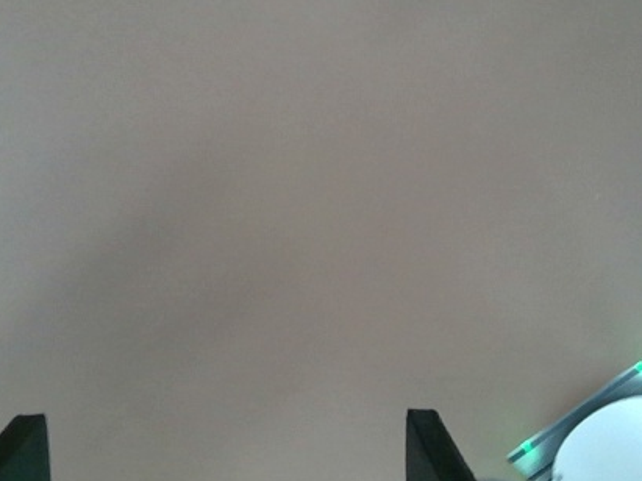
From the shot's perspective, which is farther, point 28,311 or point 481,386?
point 481,386

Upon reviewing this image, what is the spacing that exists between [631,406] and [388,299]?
0.275 metres

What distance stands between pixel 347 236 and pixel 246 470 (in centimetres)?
25.4

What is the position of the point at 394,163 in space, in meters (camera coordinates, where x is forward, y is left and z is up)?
(0.478, -0.057, 0.061)

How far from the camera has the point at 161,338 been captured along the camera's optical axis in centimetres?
50.4

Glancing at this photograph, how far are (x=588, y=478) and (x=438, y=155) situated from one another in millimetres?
344

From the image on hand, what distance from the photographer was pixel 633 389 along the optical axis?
63.4 centimetres

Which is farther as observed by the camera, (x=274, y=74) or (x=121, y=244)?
(x=121, y=244)

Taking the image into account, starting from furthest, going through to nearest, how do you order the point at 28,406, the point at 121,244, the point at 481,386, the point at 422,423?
the point at 481,386 → the point at 28,406 → the point at 121,244 → the point at 422,423

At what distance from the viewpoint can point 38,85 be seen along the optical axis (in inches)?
15.71

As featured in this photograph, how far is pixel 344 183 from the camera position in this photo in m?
0.478

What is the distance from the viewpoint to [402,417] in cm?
59.2

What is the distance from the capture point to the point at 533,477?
65.8 centimetres

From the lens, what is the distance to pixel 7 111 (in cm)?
40.2

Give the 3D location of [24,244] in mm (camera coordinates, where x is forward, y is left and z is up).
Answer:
(446, 227, -3)

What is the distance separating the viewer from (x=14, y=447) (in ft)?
0.426

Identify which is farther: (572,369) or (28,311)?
(572,369)

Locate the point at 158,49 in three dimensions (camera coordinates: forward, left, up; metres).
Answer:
(0.406, 0.113, 0.134)

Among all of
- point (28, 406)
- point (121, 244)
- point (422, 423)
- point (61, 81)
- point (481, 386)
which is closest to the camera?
point (422, 423)

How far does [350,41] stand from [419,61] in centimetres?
5.5

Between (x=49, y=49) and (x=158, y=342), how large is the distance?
9.83 inches

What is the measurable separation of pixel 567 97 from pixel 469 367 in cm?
25.5

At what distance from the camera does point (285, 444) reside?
1.898 ft
